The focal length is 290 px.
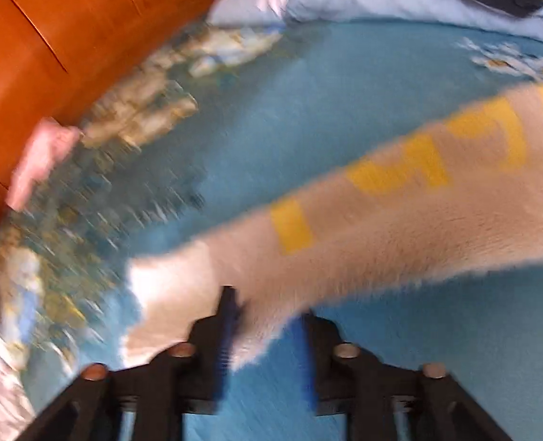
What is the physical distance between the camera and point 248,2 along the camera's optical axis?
17.52 inches

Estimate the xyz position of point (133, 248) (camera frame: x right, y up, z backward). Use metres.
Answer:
(-0.112, -0.023, -0.220)

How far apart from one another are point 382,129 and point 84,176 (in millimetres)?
376

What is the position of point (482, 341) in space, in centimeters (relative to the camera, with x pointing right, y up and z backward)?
(9.6, -5.5, -9.9)

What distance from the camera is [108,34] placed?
1.762 feet

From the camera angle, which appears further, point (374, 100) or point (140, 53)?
point (140, 53)

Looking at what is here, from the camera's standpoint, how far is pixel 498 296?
0.107m

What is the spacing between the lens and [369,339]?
12.2 centimetres

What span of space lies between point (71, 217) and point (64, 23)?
537 millimetres

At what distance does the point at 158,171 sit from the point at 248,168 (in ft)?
0.359

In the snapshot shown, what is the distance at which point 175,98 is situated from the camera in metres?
0.392

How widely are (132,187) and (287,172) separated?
0.171 meters

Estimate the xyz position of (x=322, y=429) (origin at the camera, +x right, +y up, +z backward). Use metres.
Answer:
(0.023, -0.092, -0.104)

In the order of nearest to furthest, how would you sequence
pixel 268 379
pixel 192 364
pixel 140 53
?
pixel 192 364 → pixel 268 379 → pixel 140 53

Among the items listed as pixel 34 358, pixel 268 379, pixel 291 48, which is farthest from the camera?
pixel 291 48

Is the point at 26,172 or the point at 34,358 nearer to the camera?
the point at 34,358

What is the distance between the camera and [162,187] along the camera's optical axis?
0.260 metres

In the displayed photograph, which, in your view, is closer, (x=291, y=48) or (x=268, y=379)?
(x=268, y=379)

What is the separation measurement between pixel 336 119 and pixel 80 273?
0.878ft

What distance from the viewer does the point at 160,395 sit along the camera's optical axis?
5.8 centimetres

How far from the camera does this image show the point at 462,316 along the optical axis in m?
0.110

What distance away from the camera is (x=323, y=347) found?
8.1cm

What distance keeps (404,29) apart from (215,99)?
0.881ft
